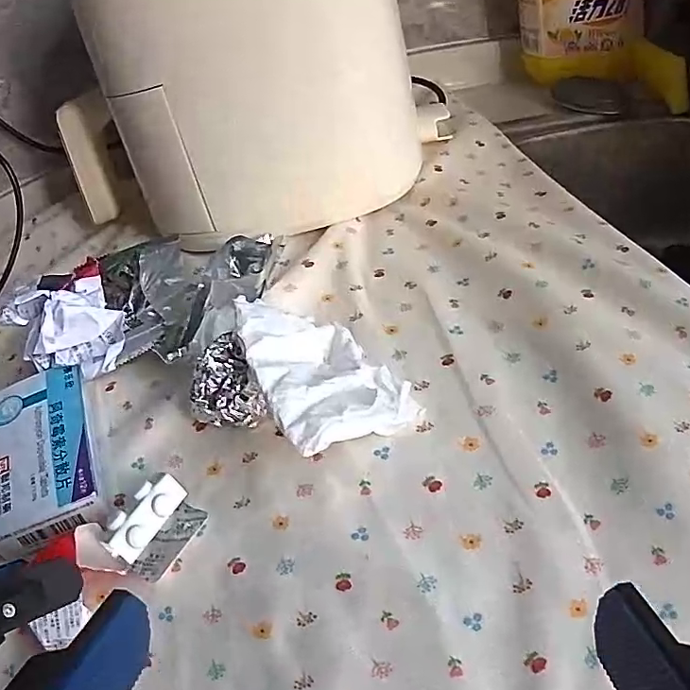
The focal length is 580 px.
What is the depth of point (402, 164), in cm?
37.1
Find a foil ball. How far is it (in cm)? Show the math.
Location: (226, 383)
Edges: (207, 345), (236, 426)
Size in pixels = √((236 - 207)² + (426 - 345)²) = 86 px
Actual size ≈ 4.2 cm
Distance from the camera = focal length · actual size / size in pixels = 580 · 4.2 / 86 = 28.3 cm
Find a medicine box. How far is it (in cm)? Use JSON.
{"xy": [44, 459], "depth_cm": 25.9}
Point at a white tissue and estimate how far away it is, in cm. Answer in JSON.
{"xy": [331, 383], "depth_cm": 25.1}
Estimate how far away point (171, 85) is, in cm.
28.4
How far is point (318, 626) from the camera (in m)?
0.213
